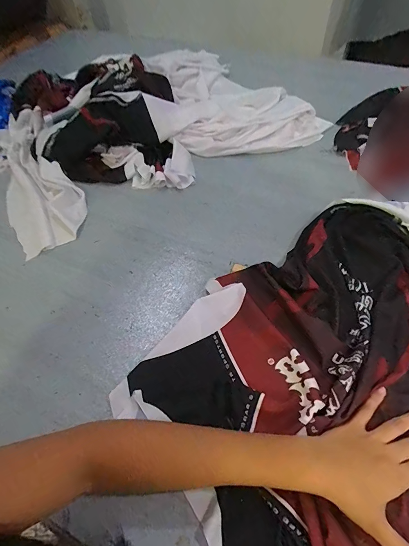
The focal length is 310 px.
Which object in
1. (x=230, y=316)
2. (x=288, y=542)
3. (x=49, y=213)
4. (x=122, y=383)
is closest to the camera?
(x=288, y=542)

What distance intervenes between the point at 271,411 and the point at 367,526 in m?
0.122

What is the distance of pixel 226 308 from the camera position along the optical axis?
436mm

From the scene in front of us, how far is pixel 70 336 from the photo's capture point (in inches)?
17.02

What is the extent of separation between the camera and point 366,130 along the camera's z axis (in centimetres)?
65.9

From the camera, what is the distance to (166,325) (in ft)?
1.426

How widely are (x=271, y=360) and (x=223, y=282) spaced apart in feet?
0.420

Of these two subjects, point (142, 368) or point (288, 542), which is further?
point (142, 368)

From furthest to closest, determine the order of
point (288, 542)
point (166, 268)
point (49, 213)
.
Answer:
1. point (49, 213)
2. point (166, 268)
3. point (288, 542)

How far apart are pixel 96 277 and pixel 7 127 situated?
0.470m

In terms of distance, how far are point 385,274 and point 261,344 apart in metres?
0.218

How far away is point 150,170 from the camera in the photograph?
1.984ft

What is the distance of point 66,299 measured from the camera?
47.1 cm

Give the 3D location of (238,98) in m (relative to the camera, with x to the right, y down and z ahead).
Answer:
(0.085, -0.440, 0.791)

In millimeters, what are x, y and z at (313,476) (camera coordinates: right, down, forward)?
(99, 184, 284)

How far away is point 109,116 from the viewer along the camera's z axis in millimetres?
654

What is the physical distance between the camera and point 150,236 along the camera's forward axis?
537 millimetres

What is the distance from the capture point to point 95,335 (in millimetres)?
429

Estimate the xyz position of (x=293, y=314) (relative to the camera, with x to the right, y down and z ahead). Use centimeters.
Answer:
(11.6, 5.4, 41.1)

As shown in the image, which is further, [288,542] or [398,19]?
[398,19]

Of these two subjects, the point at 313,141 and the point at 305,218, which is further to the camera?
the point at 313,141

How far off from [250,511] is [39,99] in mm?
855

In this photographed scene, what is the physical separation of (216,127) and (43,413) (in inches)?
23.77
